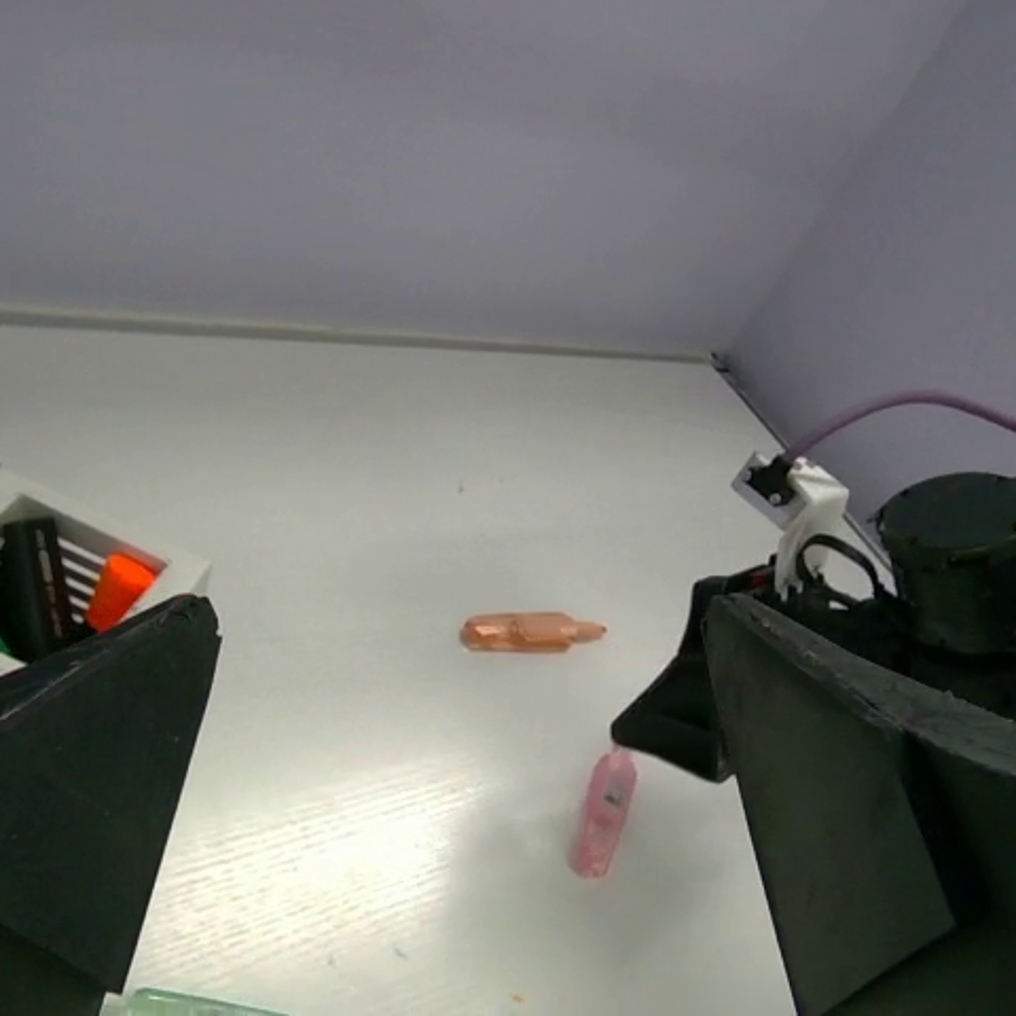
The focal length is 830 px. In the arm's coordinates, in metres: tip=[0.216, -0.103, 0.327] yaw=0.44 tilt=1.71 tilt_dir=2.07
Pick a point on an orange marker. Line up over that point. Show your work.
Orange marker: pixel (125, 581)
Where the gripper would land: below the picture
Offset right in the picture ≈ -0.089 m
Offset up in the picture ≈ 0.148 m
Picture right, in the arm's axes = (cos(yaw), sin(yaw)) = (cos(0.44), sin(0.44)) = (0.905, 0.426)
Picture up, in the arm's axes = (-sin(yaw), cos(yaw)) = (-0.426, 0.905)
Move = offset right · picture right + offset up · picture up = -0.089 · (0.905, 0.426) + 0.148 · (-0.426, 0.905) = (-0.144, 0.096) m
New position = tip + move = (0.216, -0.103) + (-0.144, 0.096) = (0.072, -0.007) m
Distance to move = √((-0.144)² + 0.096²) = 0.173 m
Lined up to begin with (within 0.02 m)? 0.173 ≥ 0.02, so no
